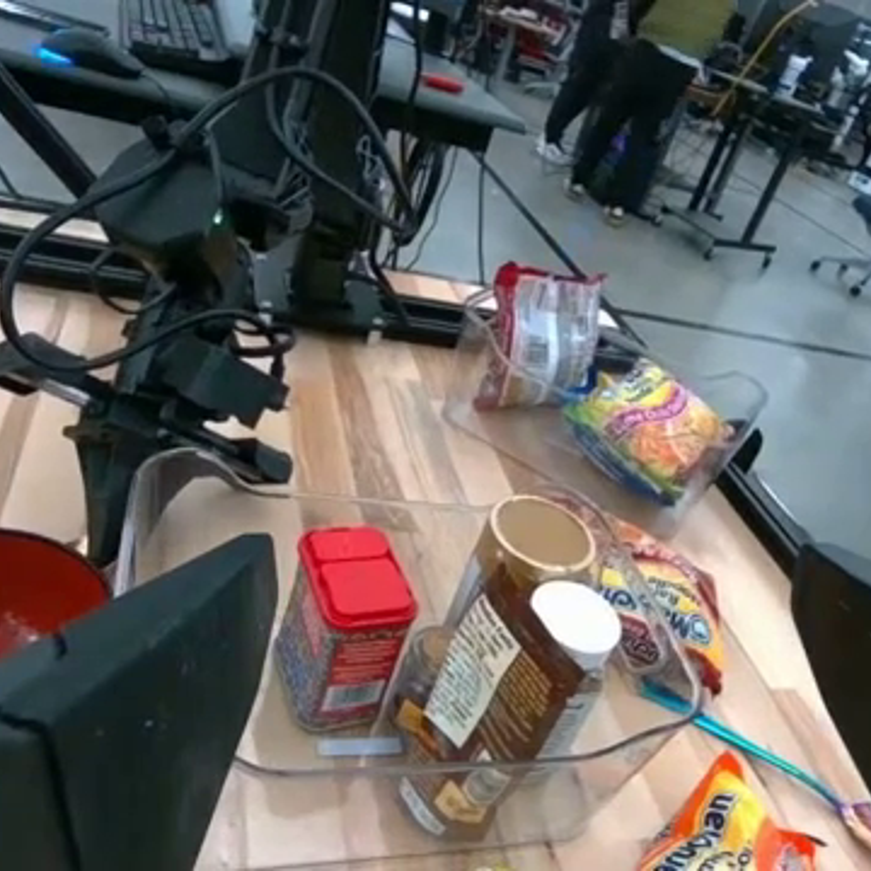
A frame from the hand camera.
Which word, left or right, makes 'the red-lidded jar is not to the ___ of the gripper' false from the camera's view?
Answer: Left.
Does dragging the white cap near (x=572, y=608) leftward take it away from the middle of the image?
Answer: No.
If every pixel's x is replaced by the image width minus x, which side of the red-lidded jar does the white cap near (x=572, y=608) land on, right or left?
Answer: Left.
